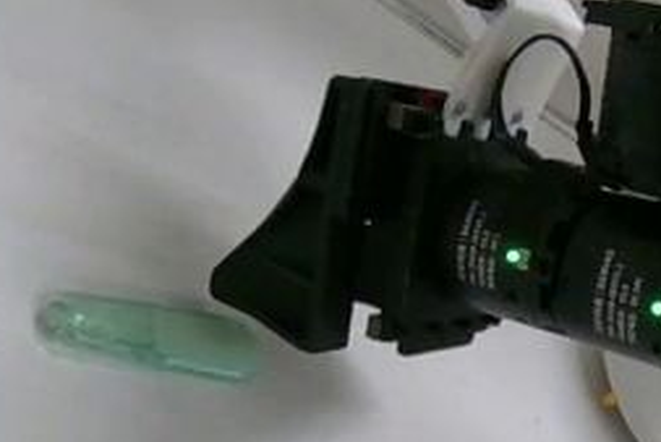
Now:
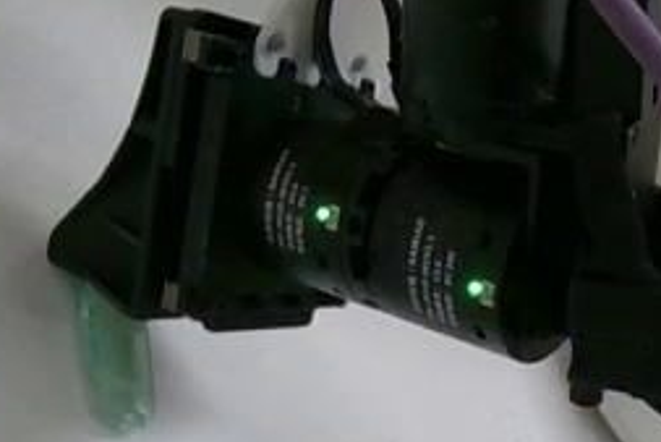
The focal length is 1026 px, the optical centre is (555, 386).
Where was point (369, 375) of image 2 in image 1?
[398, 381]
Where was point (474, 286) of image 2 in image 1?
moved
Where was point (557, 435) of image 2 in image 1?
out of view
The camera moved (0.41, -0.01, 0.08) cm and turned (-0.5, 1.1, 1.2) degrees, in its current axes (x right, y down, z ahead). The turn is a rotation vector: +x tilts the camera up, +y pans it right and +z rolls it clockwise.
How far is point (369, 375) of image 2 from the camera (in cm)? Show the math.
Match in image 1: (398, 381)
Lens distortion: small
With the camera's turn undone = (398, 381) rotated by (0.5, -1.1, -1.2) degrees = (378, 376)
Shift in x = 378 - 369 = 9 px, too small to triangulate
Depth by eye ~ 49.9 cm
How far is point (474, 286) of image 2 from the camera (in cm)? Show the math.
Match in image 1: it moved, so can't triangulate
Depth by eye ~ 28.0 cm
